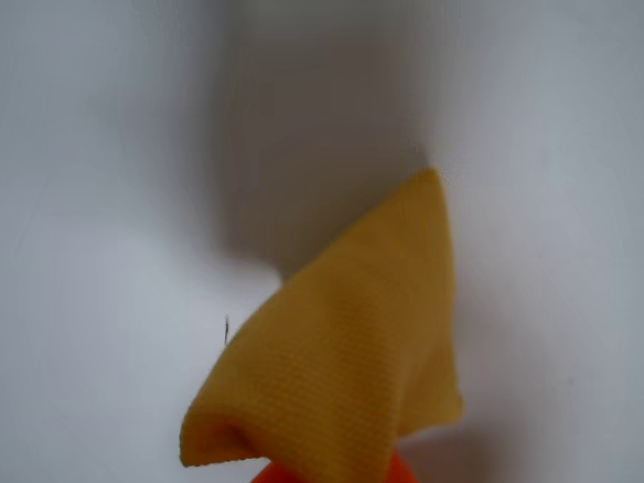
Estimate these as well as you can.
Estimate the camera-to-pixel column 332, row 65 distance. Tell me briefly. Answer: 9.3 centimeters.
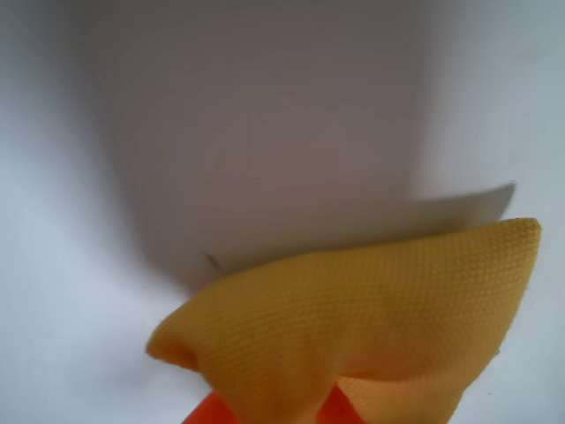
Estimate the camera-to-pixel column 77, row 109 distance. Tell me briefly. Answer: 5.6 centimeters.
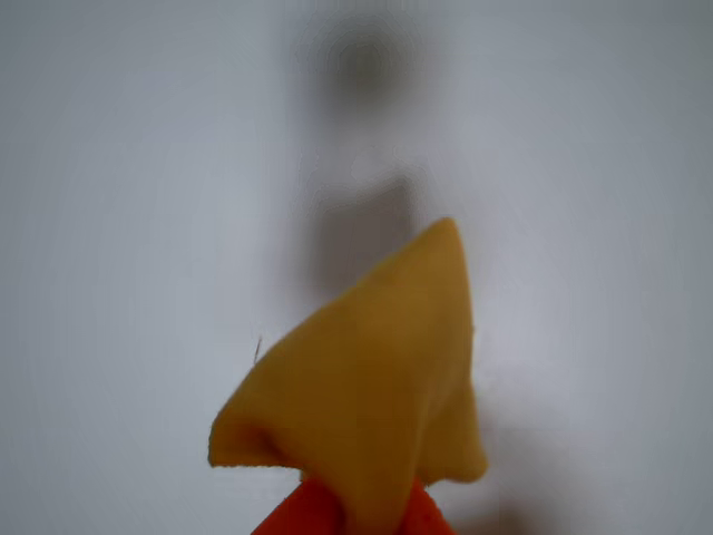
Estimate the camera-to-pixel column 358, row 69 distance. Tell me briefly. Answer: 18.3 centimeters.
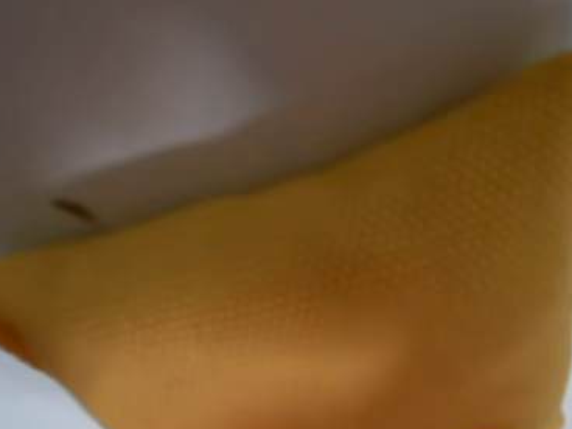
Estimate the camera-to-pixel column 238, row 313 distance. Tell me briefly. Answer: 5.5 centimeters.
